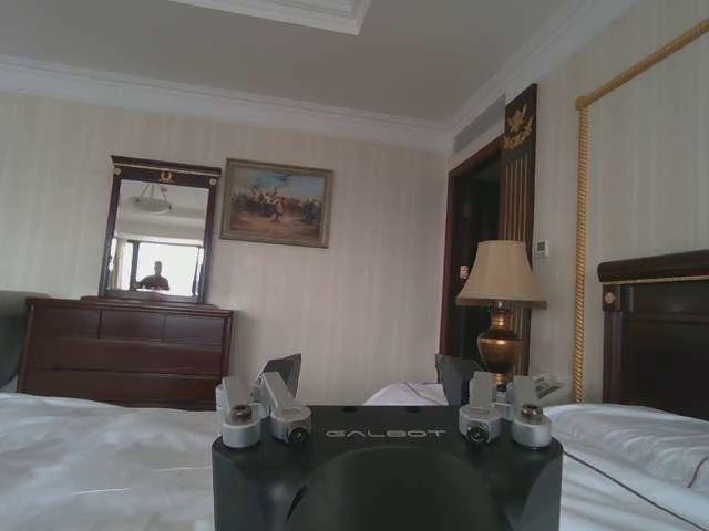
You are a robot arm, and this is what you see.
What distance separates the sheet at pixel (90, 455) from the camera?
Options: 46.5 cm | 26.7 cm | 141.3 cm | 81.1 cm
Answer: 81.1 cm
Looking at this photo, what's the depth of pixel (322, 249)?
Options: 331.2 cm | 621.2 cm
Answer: 331.2 cm
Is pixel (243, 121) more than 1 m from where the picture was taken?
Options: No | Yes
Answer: Yes
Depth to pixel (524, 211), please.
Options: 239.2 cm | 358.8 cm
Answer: 239.2 cm
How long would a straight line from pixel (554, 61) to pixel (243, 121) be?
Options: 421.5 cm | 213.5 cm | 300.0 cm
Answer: 213.5 cm
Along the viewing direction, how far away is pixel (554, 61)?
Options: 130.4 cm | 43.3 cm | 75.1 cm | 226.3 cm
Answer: 226.3 cm
